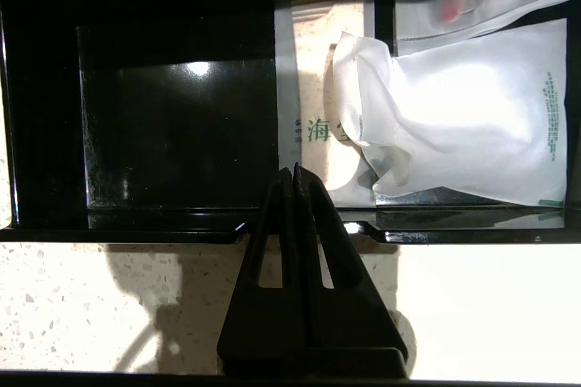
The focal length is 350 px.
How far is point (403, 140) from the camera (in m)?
0.150
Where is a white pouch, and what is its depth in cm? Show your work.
Position in the image: (453, 120)
Endpoints: (339, 112), (565, 112)
Size in pixels = 565 - 339 = 226 px
Physical size ≈ 9.5 cm
Distance = focal length × physical size / size in pixels = 350 × 9.5 / 226 = 14.7 cm
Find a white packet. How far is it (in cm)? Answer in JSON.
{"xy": [425, 33], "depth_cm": 15.2}
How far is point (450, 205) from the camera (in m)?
0.161
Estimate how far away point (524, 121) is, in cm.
14.6
